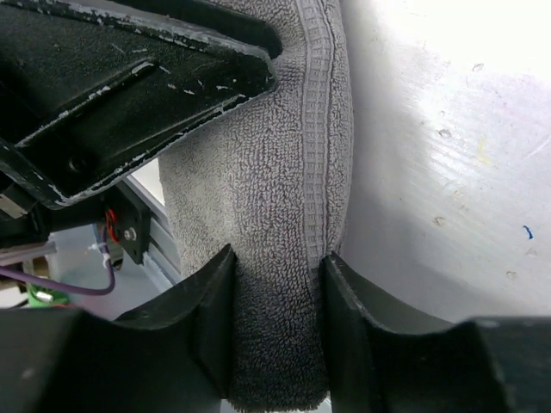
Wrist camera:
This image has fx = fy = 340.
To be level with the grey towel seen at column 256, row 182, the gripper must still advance 0.6 cm.
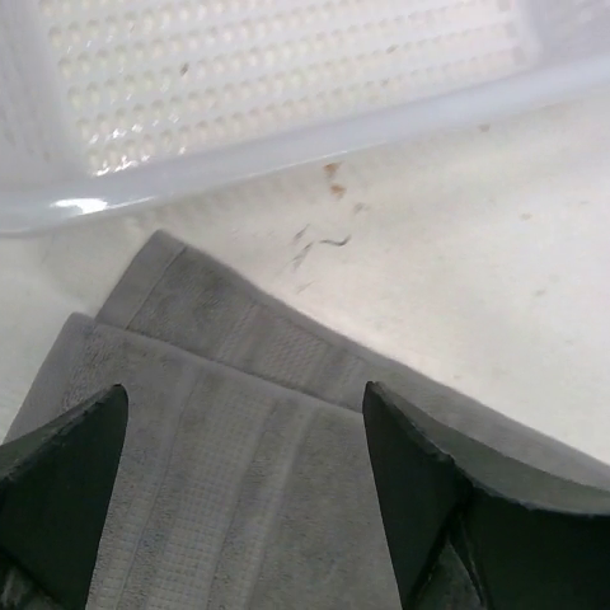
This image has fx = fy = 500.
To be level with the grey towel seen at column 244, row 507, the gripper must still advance 1.1 cm.
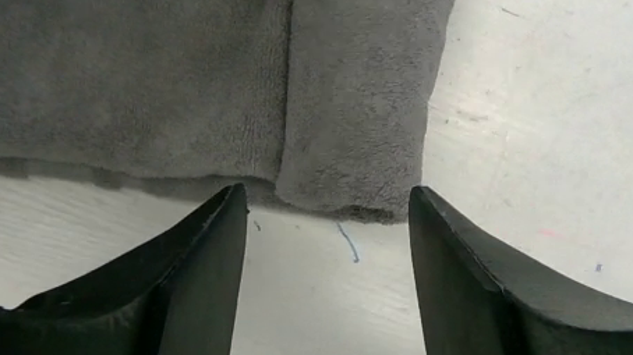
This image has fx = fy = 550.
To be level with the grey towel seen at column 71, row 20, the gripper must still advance 10.4 cm.
